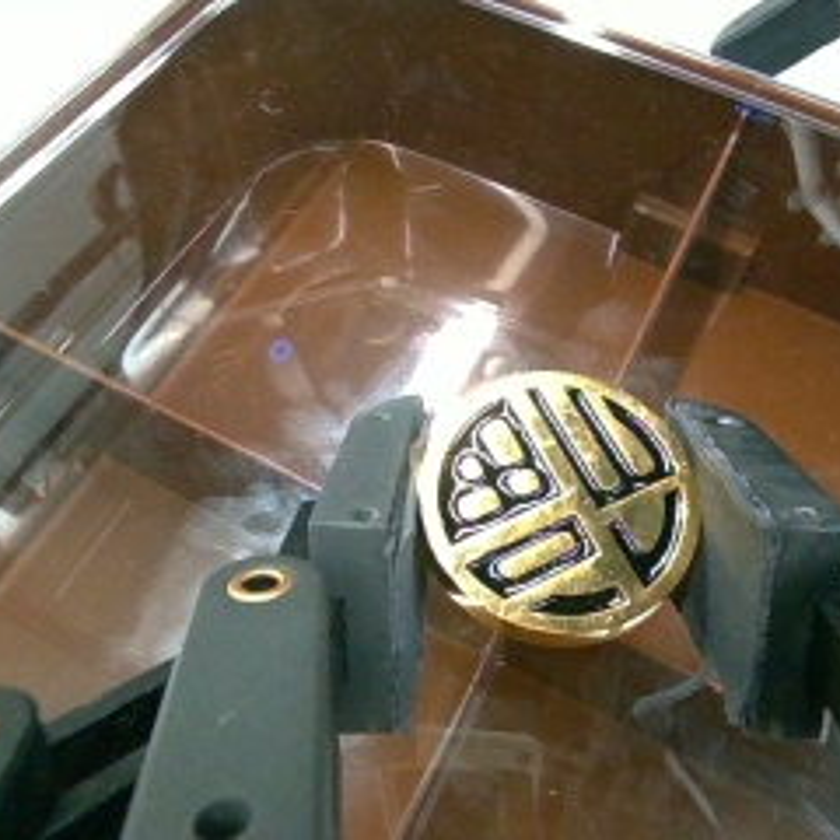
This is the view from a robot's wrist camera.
Prompt: the gold knob at x=554, y=505 broader than 5 centimeters
Response: No

